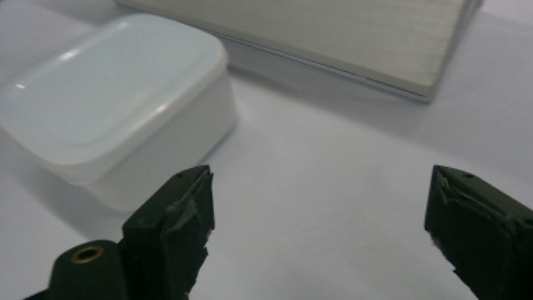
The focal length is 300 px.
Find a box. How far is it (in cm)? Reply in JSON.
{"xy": [110, 97], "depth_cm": 17.6}
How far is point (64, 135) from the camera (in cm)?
16.0
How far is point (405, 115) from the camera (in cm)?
23.2
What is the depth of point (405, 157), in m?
0.210
